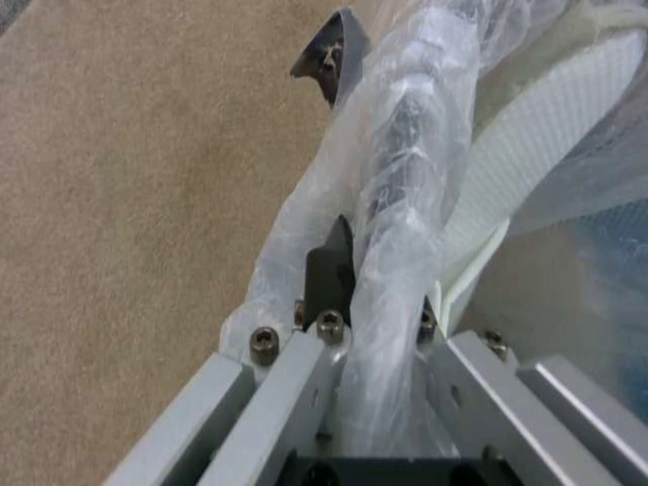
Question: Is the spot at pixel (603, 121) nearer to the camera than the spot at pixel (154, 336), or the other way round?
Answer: spot at pixel (603, 121)

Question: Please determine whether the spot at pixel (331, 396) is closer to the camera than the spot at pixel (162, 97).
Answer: Yes.

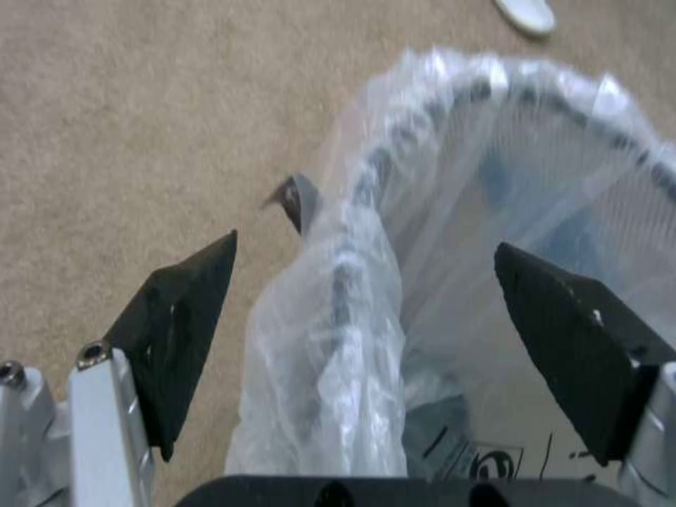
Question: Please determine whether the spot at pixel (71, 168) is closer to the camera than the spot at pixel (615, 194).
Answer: No.

